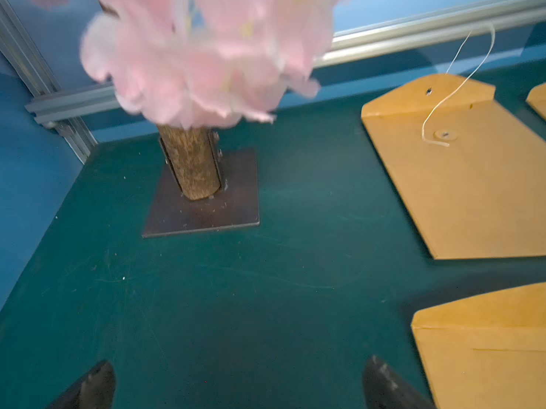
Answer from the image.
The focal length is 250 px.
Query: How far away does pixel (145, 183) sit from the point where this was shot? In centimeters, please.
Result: 34
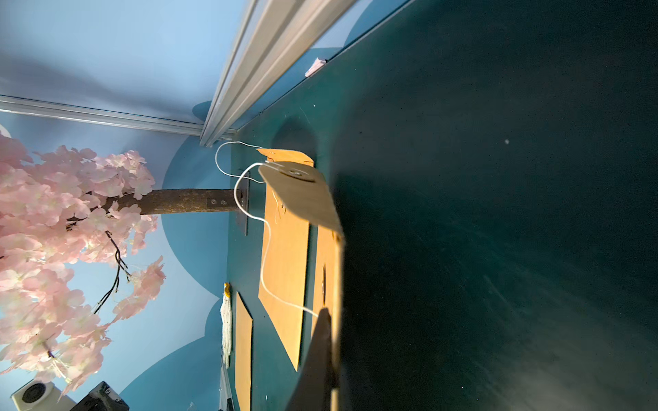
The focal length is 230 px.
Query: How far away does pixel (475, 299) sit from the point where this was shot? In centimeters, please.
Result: 11
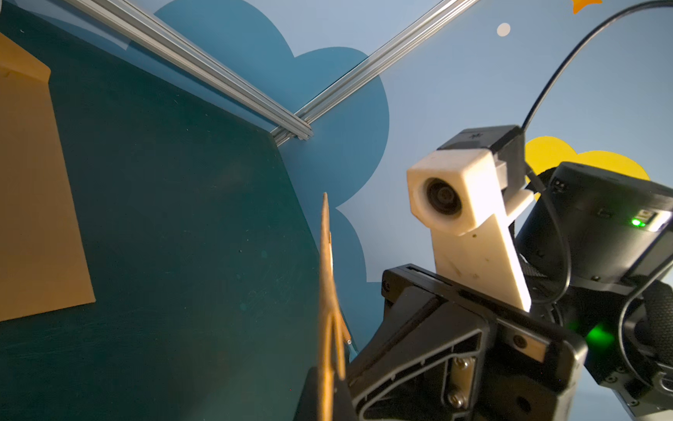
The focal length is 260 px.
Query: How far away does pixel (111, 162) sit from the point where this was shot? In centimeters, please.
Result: 29
